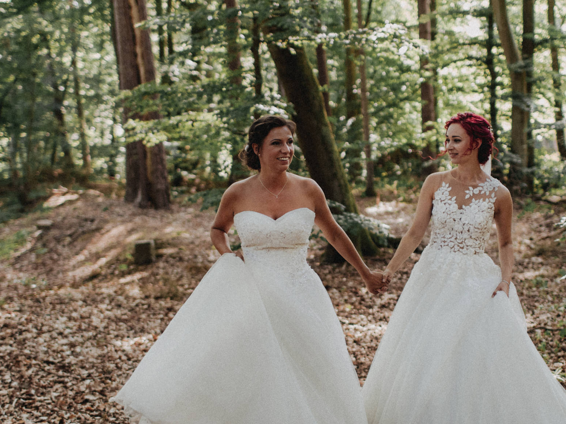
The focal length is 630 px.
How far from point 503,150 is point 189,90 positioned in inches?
306

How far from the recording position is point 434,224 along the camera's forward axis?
4.49 metres

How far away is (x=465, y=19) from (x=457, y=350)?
54.7 feet

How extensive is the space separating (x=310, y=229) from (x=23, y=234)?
50.4 feet

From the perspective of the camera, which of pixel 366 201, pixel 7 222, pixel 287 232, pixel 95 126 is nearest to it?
pixel 287 232

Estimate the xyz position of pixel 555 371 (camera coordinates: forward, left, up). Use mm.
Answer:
(5694, -2590, -1514)

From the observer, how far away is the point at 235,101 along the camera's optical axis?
9.39 meters

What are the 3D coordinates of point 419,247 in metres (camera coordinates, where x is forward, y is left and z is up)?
(11.07, -2.46, -0.63)

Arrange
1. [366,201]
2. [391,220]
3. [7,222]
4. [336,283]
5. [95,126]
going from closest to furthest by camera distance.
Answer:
1. [336,283]
2. [391,220]
3. [366,201]
4. [7,222]
5. [95,126]

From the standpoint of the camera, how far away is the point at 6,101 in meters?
24.0

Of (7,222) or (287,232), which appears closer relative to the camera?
(287,232)

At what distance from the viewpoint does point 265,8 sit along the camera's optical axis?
832cm

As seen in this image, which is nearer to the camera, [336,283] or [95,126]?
[336,283]

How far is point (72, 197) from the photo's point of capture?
70.8ft

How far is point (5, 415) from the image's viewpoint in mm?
5599

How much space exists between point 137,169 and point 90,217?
1.78 meters

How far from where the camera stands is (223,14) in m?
8.77

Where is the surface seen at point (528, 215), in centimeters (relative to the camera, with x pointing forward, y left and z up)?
(1316, -529, -6)

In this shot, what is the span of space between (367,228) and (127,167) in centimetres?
1009

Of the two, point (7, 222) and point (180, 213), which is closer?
point (180, 213)

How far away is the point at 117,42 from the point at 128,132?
12.4 ft

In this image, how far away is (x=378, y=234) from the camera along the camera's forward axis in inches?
380

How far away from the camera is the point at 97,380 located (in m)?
6.49
